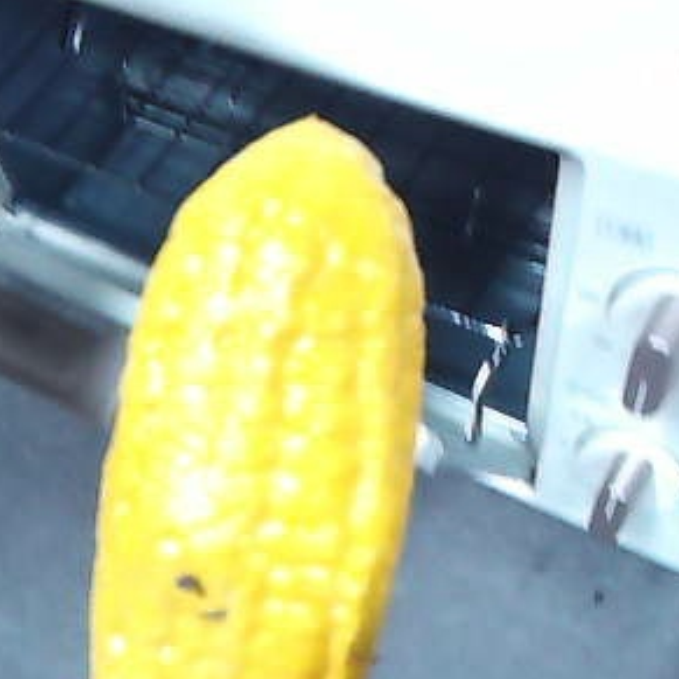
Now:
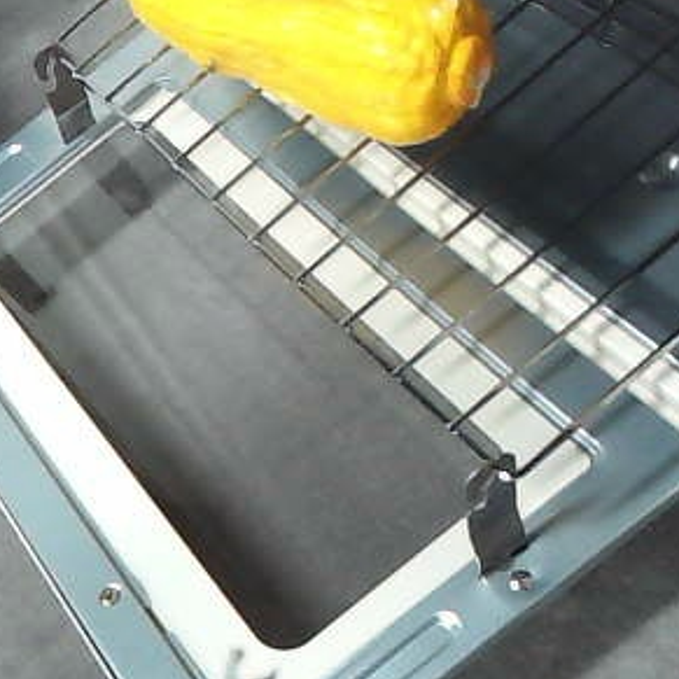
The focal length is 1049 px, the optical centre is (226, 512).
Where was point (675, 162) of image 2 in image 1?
hidden
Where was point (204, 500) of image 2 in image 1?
hidden
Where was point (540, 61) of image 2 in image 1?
hidden
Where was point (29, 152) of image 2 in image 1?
out of view
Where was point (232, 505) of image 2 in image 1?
hidden
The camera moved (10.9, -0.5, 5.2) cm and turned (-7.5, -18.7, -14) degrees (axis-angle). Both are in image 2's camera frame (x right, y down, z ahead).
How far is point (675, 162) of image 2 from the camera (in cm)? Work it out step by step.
In image 1: hidden, so can't triangulate
Depth by eye: about 33.9 cm
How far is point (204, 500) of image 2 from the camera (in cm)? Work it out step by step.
In image 1: hidden, so can't triangulate
Depth by eye: about 37.5 cm
